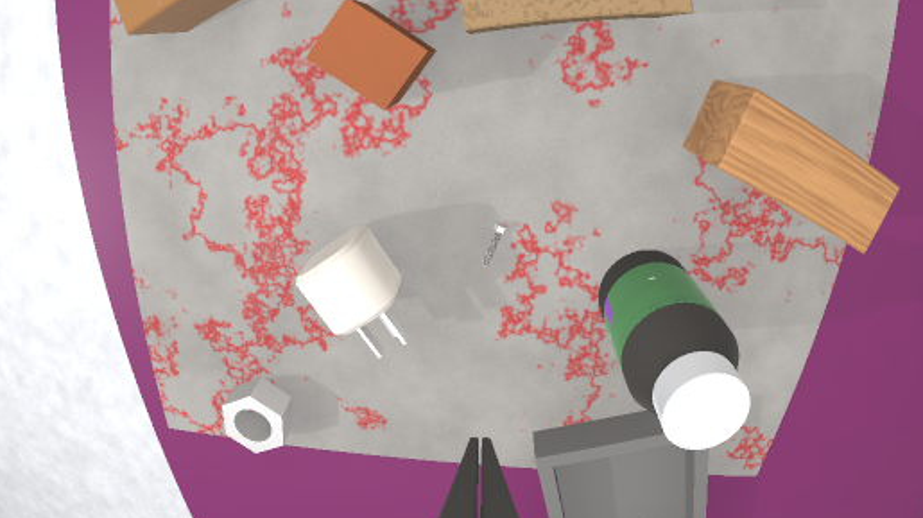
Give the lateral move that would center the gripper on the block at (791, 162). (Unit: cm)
Looks like 11 centimeters to the right.
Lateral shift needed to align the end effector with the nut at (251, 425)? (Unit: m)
It comes to 0.12 meters to the left.
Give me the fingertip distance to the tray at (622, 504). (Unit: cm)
18 centimeters in a straight line.
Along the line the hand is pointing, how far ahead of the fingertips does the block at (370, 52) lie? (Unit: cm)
Close to 7 centimeters.
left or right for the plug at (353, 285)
I'm going with left.
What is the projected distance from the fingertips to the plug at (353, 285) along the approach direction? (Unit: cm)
7 centimeters in the pointing direction.
